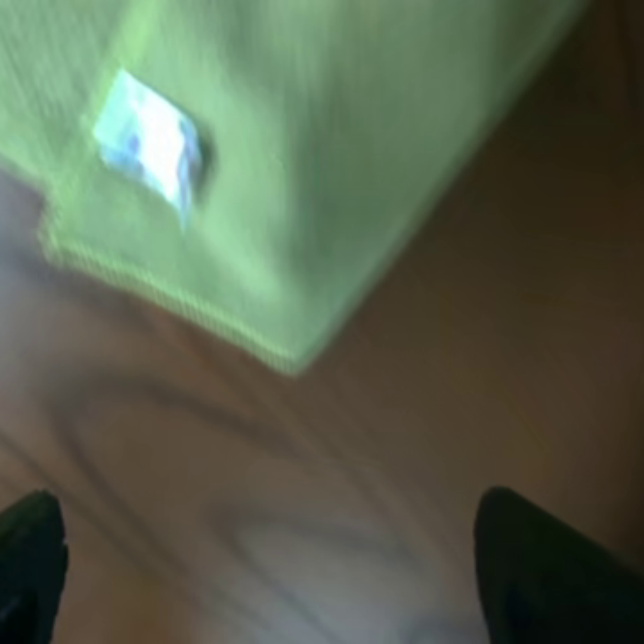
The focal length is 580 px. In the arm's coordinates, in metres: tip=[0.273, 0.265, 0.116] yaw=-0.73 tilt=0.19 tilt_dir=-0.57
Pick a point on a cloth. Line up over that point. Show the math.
Cloth: pixel (344, 95)
Where the gripper would land: (196, 280)
Gap right in the picture: about 0.051 m
Gap up in the picture: about 0.063 m
Picture right, in the arm's axes = (cos(yaw), sin(yaw)) = (cos(-0.73), sin(-0.73)) = (0.745, -0.667)
Picture up, in the arm's axes = (-sin(yaw), cos(yaw)) = (0.667, 0.745)
Move = gap right * picture right + gap up * picture up = 0.051 * (0.745, -0.667) + 0.063 * (0.667, 0.745) = (0.080, 0.013) m
Goal = tip + move = (0.273, 0.265) + (0.080, 0.013) = (0.353, 0.278) m
Distance to move = sqrt(0.080^2 + 0.013^2) = 0.081 m
Already lined up (within 0.02 m)? 0.081 >= 0.02, so no
